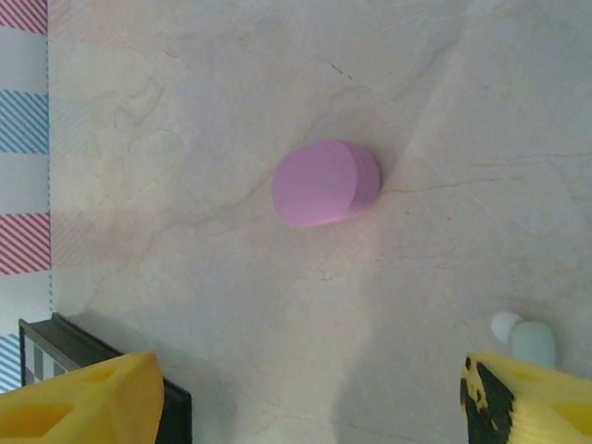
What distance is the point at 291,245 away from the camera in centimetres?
26.5

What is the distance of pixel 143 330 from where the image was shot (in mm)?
414

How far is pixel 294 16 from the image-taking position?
25.4 centimetres

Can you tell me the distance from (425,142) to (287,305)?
0.130 metres

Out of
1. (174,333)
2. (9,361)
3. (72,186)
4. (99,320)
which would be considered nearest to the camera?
(174,333)

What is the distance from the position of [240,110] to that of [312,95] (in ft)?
0.221

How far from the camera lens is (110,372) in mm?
82

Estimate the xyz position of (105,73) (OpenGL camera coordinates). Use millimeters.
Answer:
(-198, 155, -451)

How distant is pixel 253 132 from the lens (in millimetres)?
286

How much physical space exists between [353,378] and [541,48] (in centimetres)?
17.9

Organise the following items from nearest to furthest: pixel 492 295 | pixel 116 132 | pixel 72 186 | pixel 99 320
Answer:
pixel 492 295
pixel 116 132
pixel 99 320
pixel 72 186

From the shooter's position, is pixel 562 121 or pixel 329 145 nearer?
pixel 562 121

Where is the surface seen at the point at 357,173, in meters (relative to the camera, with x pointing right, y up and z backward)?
(0.028, 0.022, -0.198)

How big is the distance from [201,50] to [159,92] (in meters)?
0.070

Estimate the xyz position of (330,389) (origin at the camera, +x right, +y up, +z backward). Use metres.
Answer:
(0.020, -0.095, -0.248)

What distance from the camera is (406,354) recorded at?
21.1 cm

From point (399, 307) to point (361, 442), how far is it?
0.080 metres

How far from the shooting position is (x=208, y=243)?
0.328 m

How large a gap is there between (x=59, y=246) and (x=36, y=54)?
28.8cm

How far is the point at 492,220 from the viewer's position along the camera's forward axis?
7.01 inches

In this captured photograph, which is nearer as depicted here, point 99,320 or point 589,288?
point 589,288

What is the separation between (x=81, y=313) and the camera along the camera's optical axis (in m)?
0.531

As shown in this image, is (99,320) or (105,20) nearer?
(105,20)
